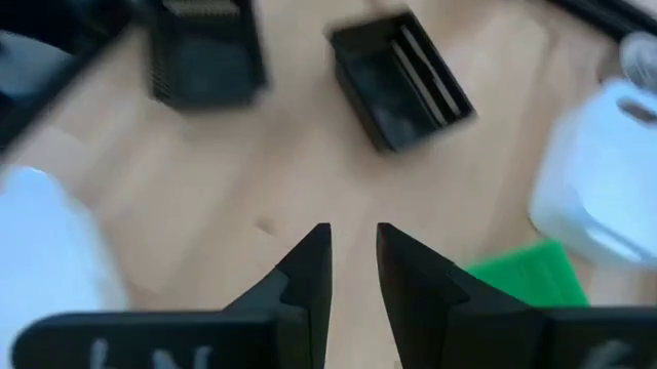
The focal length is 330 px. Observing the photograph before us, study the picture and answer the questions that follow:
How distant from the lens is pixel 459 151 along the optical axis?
407 millimetres

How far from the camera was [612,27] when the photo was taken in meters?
0.52

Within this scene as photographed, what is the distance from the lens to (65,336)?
0.04m

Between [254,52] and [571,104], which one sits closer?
[254,52]

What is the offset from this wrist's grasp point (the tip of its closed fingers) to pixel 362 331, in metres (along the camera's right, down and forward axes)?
(0.021, 0.122, 0.207)

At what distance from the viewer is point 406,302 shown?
8.2cm

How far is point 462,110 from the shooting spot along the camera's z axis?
1.207 feet

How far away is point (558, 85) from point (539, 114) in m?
0.07

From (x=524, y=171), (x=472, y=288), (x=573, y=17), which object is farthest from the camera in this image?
(x=573, y=17)

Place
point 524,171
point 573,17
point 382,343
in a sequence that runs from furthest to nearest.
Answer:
point 573,17
point 524,171
point 382,343

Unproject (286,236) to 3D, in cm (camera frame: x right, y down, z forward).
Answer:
(-4.3, 5.1, 32.8)

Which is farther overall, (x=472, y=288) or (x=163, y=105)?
(x=163, y=105)

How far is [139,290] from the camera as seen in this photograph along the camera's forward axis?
0.29 m

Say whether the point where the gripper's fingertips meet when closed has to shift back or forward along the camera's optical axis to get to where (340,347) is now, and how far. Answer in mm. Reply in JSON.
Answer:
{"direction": "forward", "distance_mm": 197}

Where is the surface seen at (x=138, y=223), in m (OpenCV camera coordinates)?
(-0.177, 0.036, 0.305)

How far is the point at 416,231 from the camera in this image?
36.2cm

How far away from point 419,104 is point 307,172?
6.60 inches

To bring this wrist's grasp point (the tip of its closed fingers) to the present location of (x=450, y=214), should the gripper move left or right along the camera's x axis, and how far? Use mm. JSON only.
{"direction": "right", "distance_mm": 126}

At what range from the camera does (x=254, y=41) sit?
13.94 inches

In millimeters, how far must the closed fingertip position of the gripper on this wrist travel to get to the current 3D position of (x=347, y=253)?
233

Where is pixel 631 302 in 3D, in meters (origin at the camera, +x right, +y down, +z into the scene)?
(0.360, 0.141, 0.392)

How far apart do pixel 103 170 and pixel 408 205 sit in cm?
31.5

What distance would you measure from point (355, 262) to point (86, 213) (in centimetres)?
25.9

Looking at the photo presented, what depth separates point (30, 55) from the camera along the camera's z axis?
0.33 m

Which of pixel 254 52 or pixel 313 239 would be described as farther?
pixel 254 52

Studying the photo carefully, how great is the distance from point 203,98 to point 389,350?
1.029 ft

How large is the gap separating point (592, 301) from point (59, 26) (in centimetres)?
66.3
